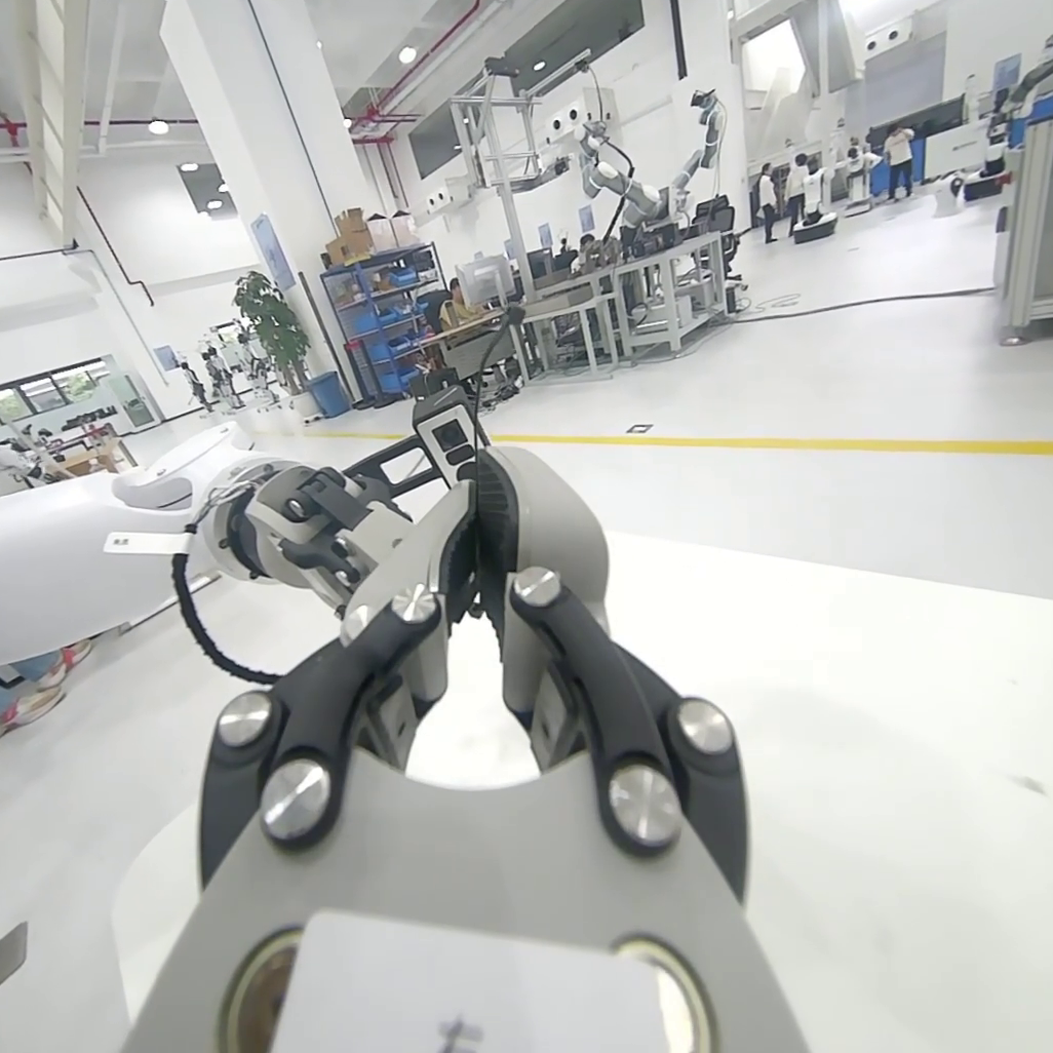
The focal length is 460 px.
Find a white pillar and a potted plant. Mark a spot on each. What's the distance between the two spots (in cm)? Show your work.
White pillar: pixel (241, 39), depth ≈ 407.1 cm
Potted plant: pixel (259, 299), depth ≈ 496.7 cm
Gap across the image ≈ 197.3 cm
Depth gap = 496.7 - 407.1 = 89.6 cm
Distance = √(gap across the image² + depth gap²) = √(197.3² + 89.6²) = 216.7 cm
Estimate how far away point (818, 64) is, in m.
4.784
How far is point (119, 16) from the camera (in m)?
4.112
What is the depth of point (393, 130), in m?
6.509
